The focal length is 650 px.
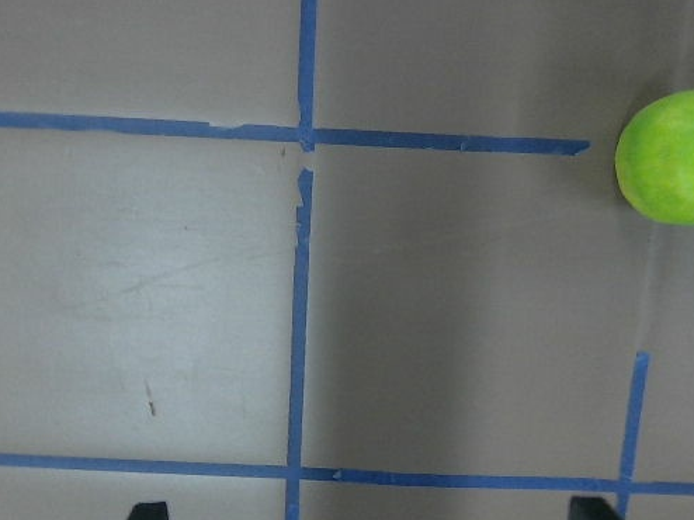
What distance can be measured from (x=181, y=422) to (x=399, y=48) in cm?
29.5

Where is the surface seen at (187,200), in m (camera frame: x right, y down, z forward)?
(-0.106, -0.040, 0.431)

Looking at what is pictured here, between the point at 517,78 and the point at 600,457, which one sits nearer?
the point at 517,78

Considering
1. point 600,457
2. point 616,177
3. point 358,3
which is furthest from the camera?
point 600,457

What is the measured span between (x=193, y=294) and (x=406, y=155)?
0.172 meters

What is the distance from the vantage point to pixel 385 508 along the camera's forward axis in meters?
0.475

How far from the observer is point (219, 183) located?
0.430 m

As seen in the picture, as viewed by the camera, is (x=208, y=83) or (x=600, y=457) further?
(x=600, y=457)

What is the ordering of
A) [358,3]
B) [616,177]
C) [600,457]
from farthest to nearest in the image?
1. [600,457]
2. [616,177]
3. [358,3]

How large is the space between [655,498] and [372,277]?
0.265 metres

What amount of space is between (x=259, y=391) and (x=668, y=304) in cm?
28.8

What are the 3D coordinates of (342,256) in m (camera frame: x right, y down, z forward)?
(-0.003, -0.002, 0.442)

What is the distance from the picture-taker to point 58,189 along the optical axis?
426mm

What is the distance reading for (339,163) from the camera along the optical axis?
0.431 m

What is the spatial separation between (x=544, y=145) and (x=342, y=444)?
0.814 ft

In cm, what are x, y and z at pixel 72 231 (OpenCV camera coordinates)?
(-18.5, -2.0, 43.2)

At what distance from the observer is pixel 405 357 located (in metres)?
0.456

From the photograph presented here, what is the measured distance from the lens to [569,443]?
1.547 ft

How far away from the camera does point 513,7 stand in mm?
418

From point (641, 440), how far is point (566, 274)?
13.6 centimetres

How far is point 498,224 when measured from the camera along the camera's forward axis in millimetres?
442

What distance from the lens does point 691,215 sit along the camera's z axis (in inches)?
15.43
